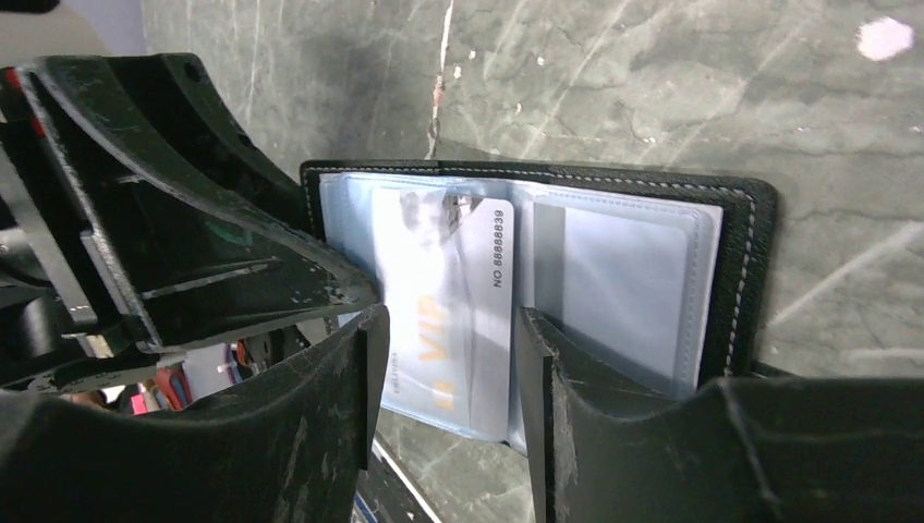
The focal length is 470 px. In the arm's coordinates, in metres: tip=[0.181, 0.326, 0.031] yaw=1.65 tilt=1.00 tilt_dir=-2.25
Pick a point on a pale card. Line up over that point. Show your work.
Pale card: at (452, 305)
Where the gripper would land: (478, 310)
Offset right in the image ≈ -0.011 m
Offset up in the image ≈ -0.001 m
Image right, in the arm's axes = (cos(yaw), sin(yaw)) = (cos(1.65), sin(1.65)) = (-0.079, 0.997)
Image up, in the arm's axes = (-sin(yaw), cos(yaw)) = (-0.997, -0.079)
Move = offset right × image right + offset up × image up = -0.011 × (-0.079, 0.997) + (-0.001) × (-0.997, -0.079) = (0.002, -0.011) m
Target = tip + move = (0.181, 0.326) + (0.002, -0.011) = (0.183, 0.315) m
Length of the move = √(0.002² + (-0.011)²) = 0.011 m
Lined up before moving (within 0.02 m)? 0.011 < 0.02, so yes
